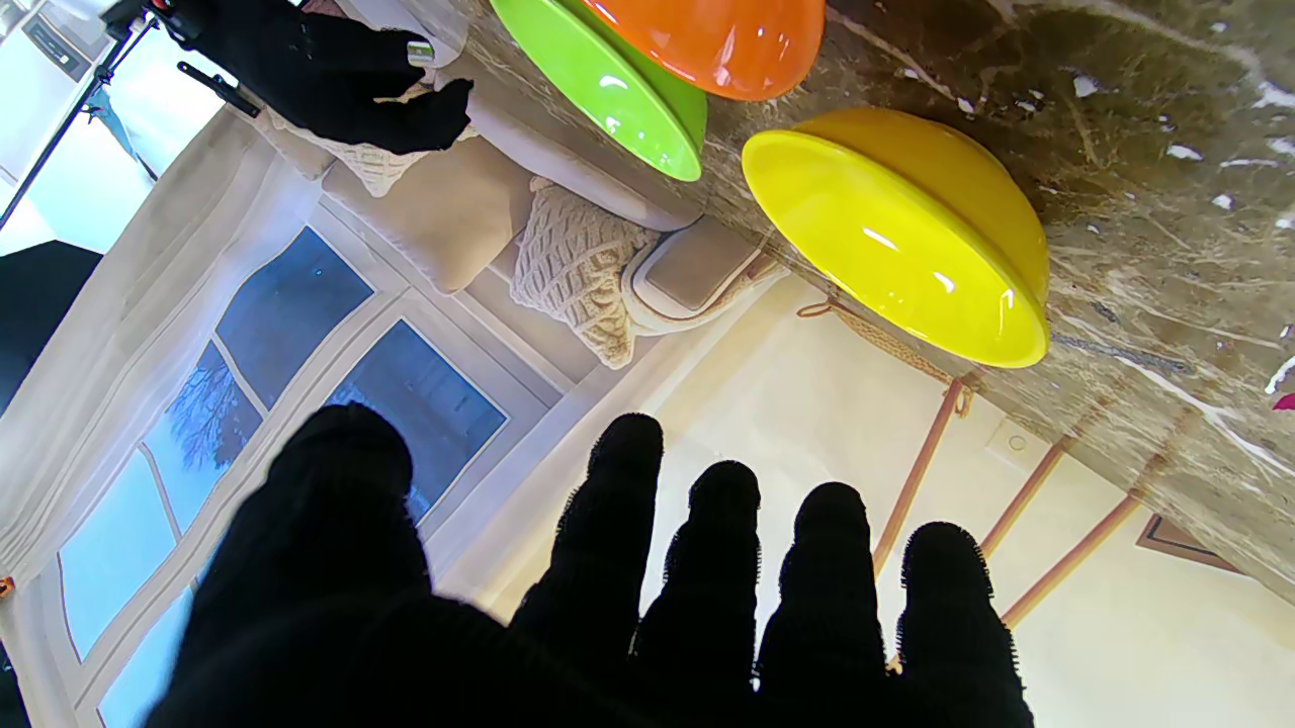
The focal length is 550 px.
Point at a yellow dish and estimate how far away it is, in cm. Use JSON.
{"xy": [928, 256], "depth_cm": 26.1}
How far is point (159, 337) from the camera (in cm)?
78.2
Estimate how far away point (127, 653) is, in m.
0.651
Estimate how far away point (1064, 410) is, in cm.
39.4
